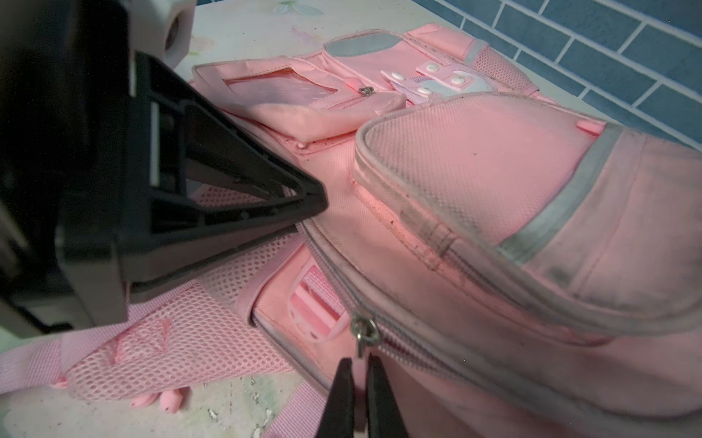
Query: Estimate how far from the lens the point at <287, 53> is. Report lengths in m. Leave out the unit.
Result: 0.374
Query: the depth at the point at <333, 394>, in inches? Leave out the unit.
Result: 2.9
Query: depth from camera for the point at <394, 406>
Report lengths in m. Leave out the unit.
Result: 0.069
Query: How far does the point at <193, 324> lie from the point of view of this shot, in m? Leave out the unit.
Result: 0.130
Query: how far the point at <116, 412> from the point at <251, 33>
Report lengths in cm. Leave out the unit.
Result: 46.5
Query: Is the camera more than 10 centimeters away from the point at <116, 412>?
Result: yep
